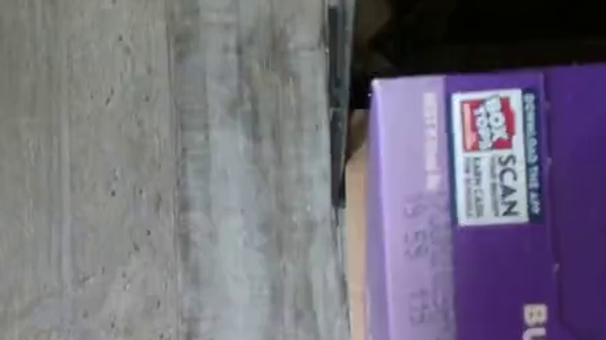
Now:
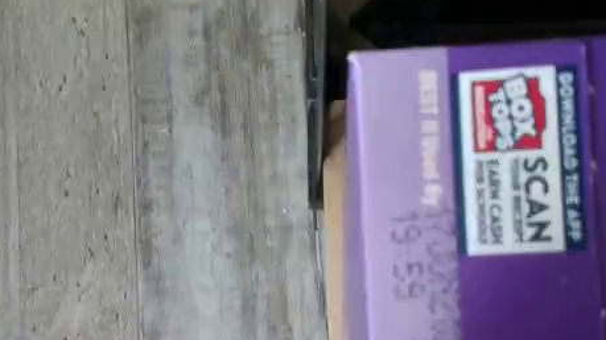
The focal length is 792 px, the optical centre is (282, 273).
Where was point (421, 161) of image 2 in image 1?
[425, 158]
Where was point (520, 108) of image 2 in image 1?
[496, 120]
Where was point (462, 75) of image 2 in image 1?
[454, 96]
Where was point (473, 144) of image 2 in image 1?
[462, 145]
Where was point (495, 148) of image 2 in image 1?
[478, 148]
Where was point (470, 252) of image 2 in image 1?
[460, 223]
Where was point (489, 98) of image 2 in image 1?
[473, 112]
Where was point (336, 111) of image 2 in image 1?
[356, 118]
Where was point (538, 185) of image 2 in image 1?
[509, 174]
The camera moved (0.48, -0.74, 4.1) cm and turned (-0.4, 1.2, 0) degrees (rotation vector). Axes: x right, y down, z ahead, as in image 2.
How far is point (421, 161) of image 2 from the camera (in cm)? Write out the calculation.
Match in image 1: (425, 158)
Lens distortion: small
Without the rotation = (425, 158) rotated by (0.4, -1.2, 0) degrees = (408, 153)
Parallax in x = 408 − 421 = -13 px
Pixels from centre = 408 − 282 = 126 px
Depth = (focal length × move right − pixels from centre × move ahead) ÷ parallax = (792 × 0.48 − 126 × 4.1) ÷ (-13) = (380.16 − 516.6) ÷ (-13) = -136.44 ÷ (-13) = 10.5 cm
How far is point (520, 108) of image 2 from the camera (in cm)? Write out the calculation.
Match in image 1: (496, 120)
Lens distortion: small
Without the rotation = (496, 120) rotated by (0.4, -1.2, 0) degrees = (479, 115)
Parallax in x = 479 − 520 = -41 px
Pixels from centre = 479 − 282 = 197 px
Depth = (focal length × move right − pixels from centre × move ahead) ÷ parallax = (792 × 0.48 − 197 × 4.1) ÷ (-41) = (380.16 − 807.7) ÷ (-41) = -427.54 ÷ (-41) = 10.4 cm
